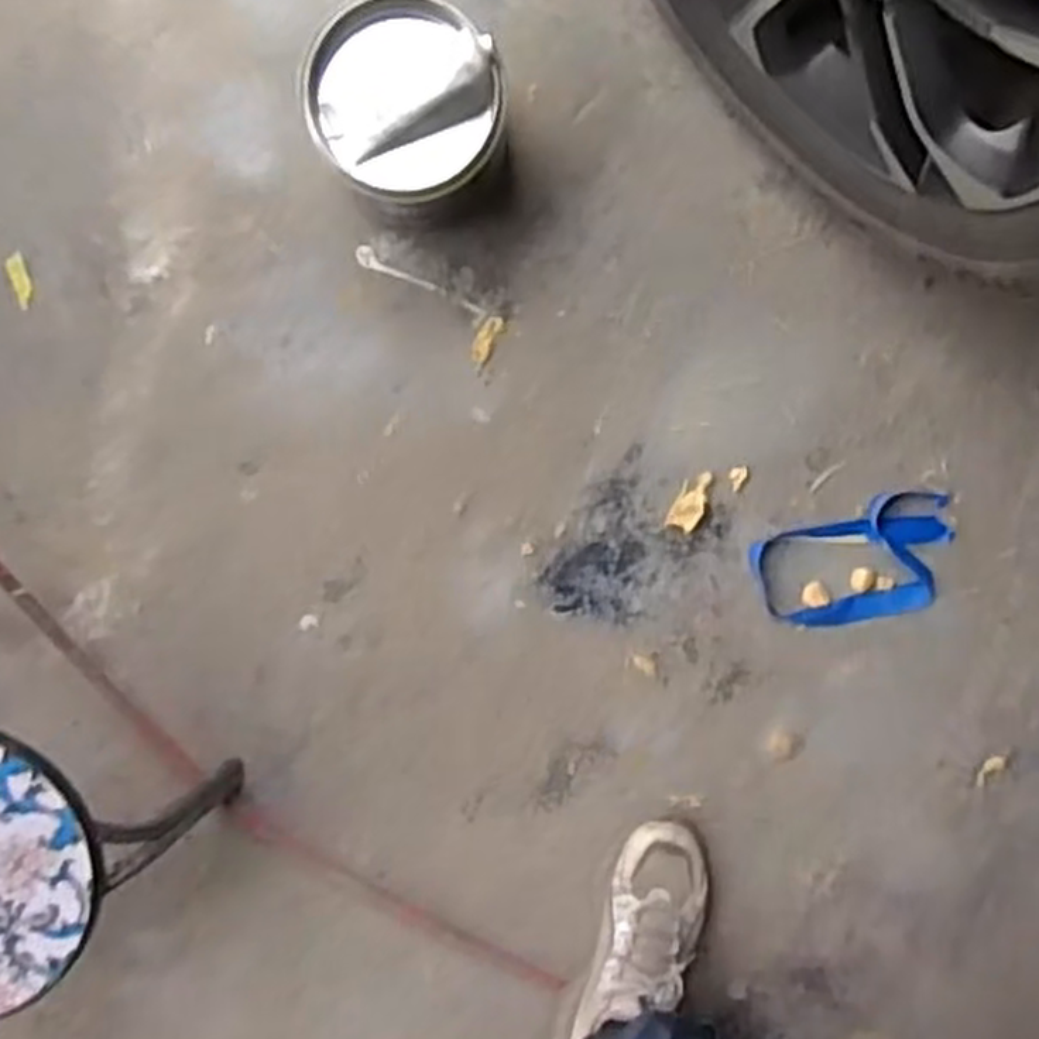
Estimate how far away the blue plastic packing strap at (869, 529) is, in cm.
103.2
